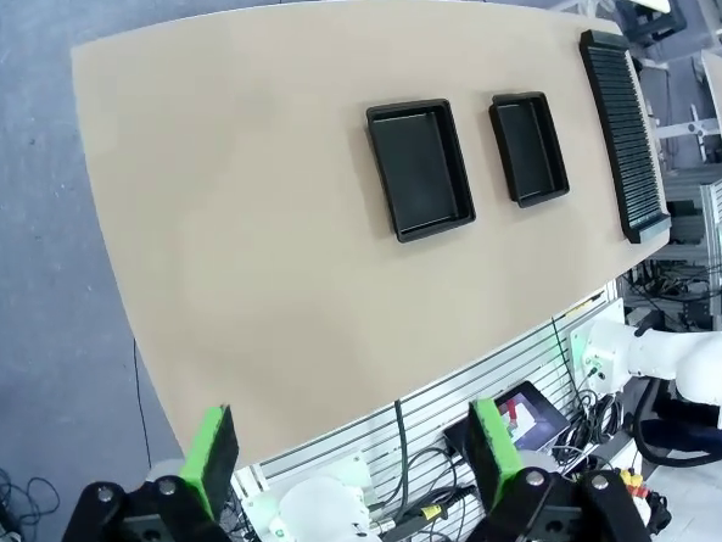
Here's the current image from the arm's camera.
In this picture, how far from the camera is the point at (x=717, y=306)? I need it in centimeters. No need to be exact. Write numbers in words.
one hundred fifty-three centimetres

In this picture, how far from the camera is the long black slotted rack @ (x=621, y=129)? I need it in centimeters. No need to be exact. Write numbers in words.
eighty-two centimetres

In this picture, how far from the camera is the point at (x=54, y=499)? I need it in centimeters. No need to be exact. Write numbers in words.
one hundred thirteen centimetres

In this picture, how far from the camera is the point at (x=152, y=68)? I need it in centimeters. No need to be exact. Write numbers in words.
forty-seven centimetres

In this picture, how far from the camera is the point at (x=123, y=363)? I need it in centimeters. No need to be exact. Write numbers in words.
one hundred twenty-four centimetres

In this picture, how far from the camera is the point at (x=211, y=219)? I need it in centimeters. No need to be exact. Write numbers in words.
fifty-one centimetres

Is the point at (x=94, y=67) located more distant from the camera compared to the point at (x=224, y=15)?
nope

